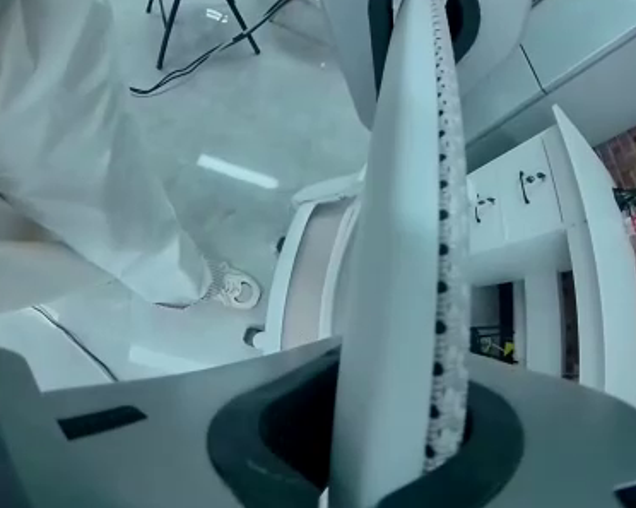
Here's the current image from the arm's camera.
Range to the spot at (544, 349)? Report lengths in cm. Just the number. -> 75.5
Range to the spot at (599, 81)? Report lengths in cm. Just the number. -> 45.2
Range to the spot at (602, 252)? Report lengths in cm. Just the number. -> 36.9
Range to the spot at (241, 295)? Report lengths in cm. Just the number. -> 80.8
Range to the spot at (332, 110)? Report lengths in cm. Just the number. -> 107.0
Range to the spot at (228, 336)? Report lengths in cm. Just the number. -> 80.7
